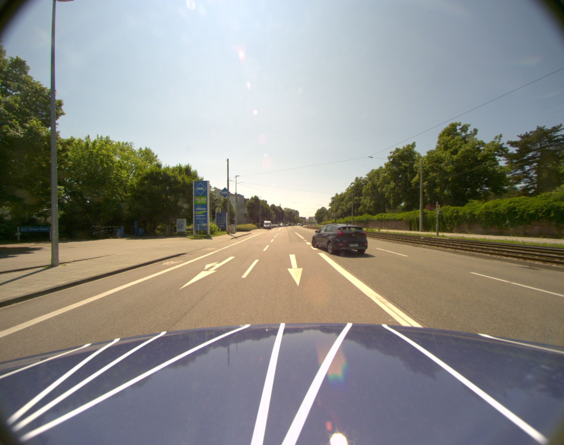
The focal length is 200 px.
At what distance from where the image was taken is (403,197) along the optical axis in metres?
37.2

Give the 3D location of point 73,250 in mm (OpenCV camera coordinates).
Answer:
(-14167, 1765, 13351)

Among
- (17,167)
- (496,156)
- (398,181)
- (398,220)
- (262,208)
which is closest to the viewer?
(17,167)

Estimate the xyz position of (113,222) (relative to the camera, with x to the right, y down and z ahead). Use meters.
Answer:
(-25.60, -0.39, 29.82)

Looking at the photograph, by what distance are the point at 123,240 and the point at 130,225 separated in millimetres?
13876

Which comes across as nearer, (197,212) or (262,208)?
(197,212)

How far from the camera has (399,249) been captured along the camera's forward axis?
12354mm

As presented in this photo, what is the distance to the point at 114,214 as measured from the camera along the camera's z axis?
29.5 meters

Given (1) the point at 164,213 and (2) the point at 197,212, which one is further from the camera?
(1) the point at 164,213

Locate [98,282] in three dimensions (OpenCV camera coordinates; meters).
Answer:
(-6.06, 1.90, 6.50)

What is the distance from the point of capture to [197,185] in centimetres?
2437

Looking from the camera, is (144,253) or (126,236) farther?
(126,236)

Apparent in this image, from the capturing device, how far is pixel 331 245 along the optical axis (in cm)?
963

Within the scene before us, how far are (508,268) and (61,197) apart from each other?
28.3 meters

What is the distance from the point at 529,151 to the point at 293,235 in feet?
129

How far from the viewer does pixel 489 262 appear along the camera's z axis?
828 centimetres

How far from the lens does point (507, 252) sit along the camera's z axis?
1122 cm

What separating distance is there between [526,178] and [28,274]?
54.7 metres

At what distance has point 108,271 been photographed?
750cm

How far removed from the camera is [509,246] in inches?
528

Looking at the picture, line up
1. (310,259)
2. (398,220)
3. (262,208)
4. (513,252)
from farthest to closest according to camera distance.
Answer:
(262,208), (398,220), (513,252), (310,259)

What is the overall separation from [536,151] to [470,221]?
23209mm

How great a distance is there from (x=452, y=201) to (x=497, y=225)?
10688mm
